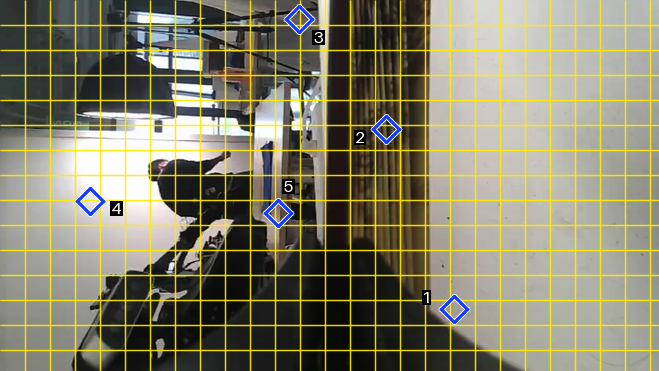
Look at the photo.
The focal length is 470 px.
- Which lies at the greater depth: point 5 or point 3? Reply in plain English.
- Point 3.
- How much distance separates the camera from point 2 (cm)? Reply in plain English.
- Maybe 13.9 cm.
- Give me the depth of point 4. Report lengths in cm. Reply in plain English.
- Approximately 385.9 cm.
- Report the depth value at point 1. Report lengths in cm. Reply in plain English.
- Maybe 44.5 cm.
